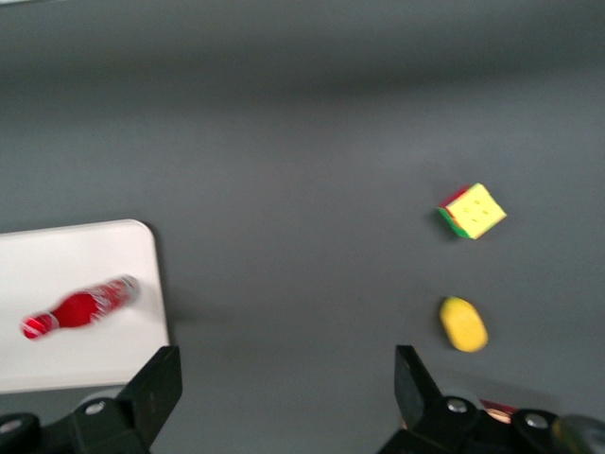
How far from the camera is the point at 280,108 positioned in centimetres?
56.9

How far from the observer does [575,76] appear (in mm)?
537

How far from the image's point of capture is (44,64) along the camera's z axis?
0.59 m

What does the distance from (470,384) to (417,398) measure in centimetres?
55.5

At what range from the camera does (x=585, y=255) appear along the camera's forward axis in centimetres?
55.0

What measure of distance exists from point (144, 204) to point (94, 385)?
1.052 ft

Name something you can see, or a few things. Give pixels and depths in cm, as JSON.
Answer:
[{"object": "pale pinkish-beige tray", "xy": [85, 260], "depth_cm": 60.3}, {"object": "yellow fruit", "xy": [463, 323], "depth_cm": 52.2}, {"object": "coke bottle", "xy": [81, 308], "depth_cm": 48.0}, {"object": "colour cube", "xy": [471, 210], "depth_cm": 50.4}]

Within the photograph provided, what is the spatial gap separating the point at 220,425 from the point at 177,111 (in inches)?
20.51

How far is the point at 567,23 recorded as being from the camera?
0.53m

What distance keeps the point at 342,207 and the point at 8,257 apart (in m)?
0.57

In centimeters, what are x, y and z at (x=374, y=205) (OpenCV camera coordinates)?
(10.6, -3.4, 56.7)

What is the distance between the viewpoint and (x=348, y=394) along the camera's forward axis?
587 millimetres

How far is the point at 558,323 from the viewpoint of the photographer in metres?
0.56

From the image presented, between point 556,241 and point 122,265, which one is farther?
point 122,265

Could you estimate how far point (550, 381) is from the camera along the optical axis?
0.56 metres

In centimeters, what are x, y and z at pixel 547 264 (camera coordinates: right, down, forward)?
(37.0, 5.7, 55.5)

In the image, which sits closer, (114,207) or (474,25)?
(474,25)
